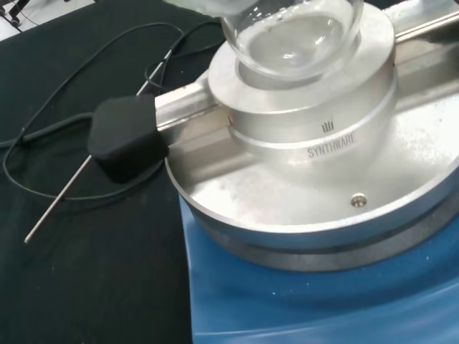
Would the black knob at (125, 136) have to move rightward in the image to sit directly above or below the bulb at (290, 32)?
Answer:
Yes
A sideways reach starts at the black knob at (125, 136) and ends at the bulb at (290, 32). Which image direction is that, left or right?
Answer:
Right
If a gradient fades the image to black at its top edge, which of the black knob at (125, 136) or the bulb at (290, 32) would be dimmed more?
Answer:
The bulb
If the picture were flipped upside down, would the black knob at (125, 136) be below the bulb at (290, 32)?
Answer:
No
